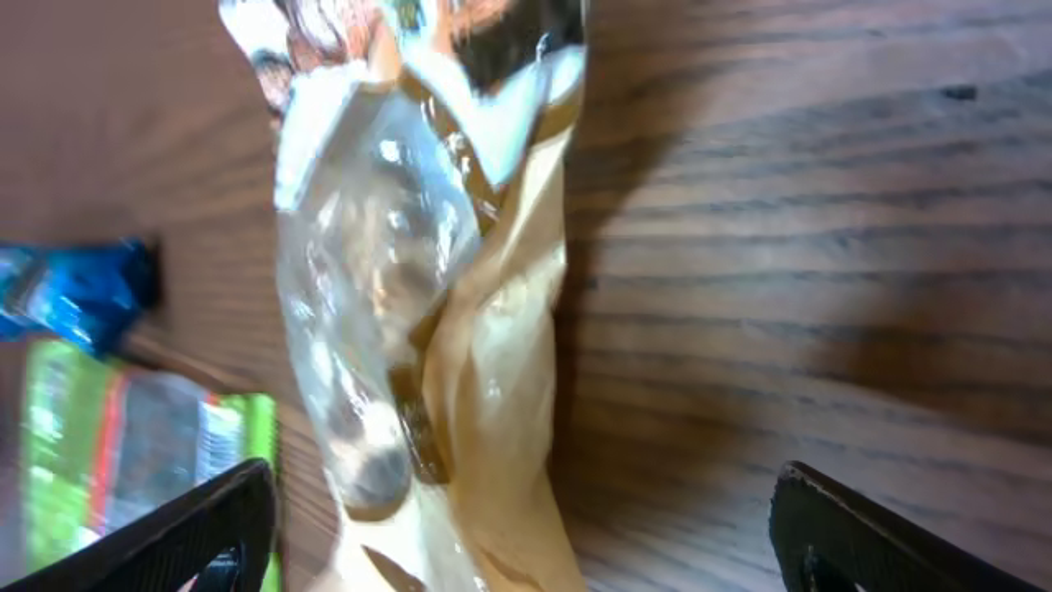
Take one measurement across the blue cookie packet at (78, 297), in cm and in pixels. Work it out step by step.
Actual size ≈ 4.7 cm
Edge pixels: (78, 249), (78, 346)
Size in the image = 346 - 249 = 97 px
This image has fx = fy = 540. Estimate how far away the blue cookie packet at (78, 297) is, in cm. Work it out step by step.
Depth = focal length * actual size / size in the image = 540 * 4.7 / 97 = 26.2 cm
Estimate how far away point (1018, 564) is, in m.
0.10
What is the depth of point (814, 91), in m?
0.11
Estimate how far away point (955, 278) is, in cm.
10.1
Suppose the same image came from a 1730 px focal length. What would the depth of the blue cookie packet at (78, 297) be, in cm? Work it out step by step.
Depth = focal length * actual size / size in the image = 1730 * 4.7 / 97 = 83.8 cm
